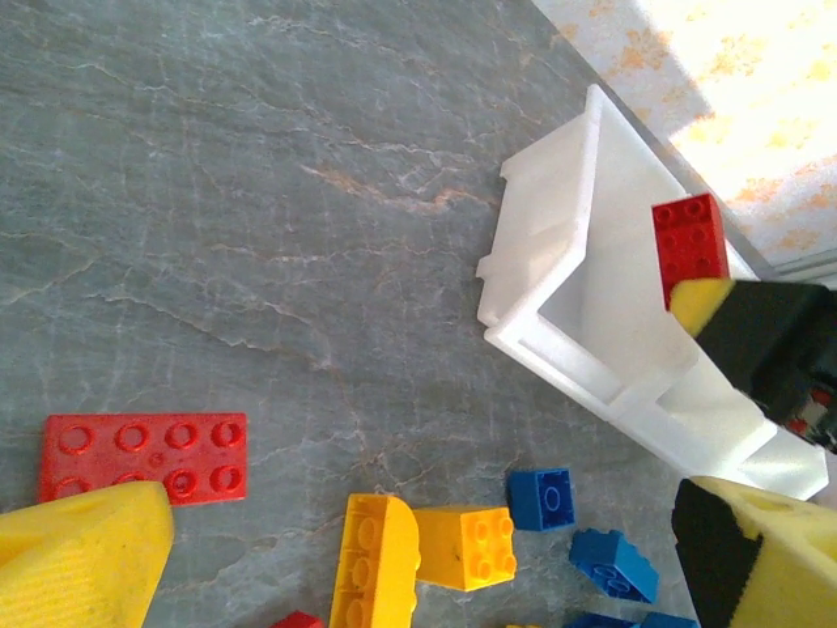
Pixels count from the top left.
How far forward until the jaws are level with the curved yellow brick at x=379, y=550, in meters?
0.075 m
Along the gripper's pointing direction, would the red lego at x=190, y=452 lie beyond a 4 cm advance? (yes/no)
yes
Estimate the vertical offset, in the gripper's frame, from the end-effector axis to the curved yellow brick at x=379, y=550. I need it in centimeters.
down by 10.3 cm
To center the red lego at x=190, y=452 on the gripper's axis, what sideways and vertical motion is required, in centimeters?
left by 8.1 cm / down by 5.0 cm
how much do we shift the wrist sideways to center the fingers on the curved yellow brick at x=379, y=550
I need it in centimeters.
left by 1.5 cm
